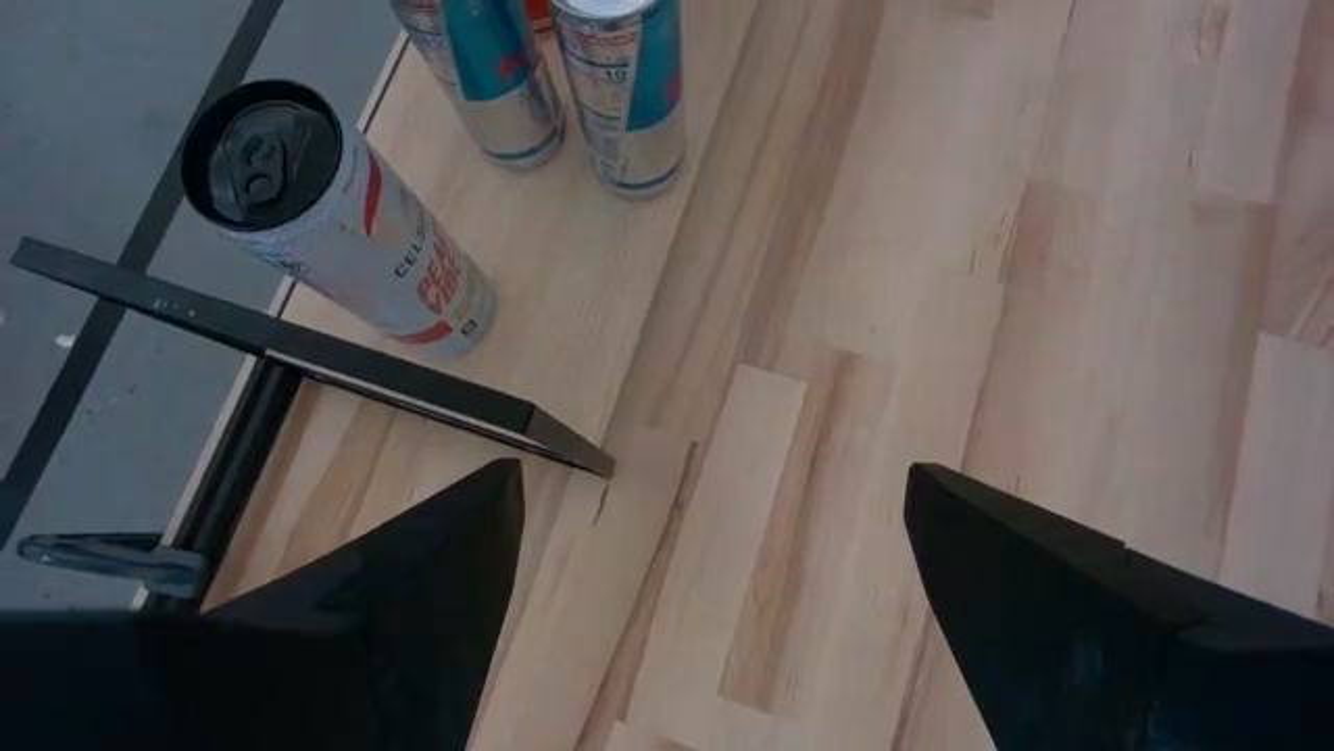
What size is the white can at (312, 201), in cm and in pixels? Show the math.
True size ≈ 15.2 cm
Edge pixels: (209, 110), (473, 343)
Apparent size = √((473 - 209)² + (343 - 110)²) = 352 px
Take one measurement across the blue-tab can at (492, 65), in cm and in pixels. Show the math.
True size ≈ 4.8 cm
Edge pixels: (447, 93), (535, 41)
Apparent size = √((535 - 447)² + (93 - 41)²) = 102 px
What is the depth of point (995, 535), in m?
0.085
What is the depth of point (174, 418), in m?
1.299
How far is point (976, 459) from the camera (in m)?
0.372
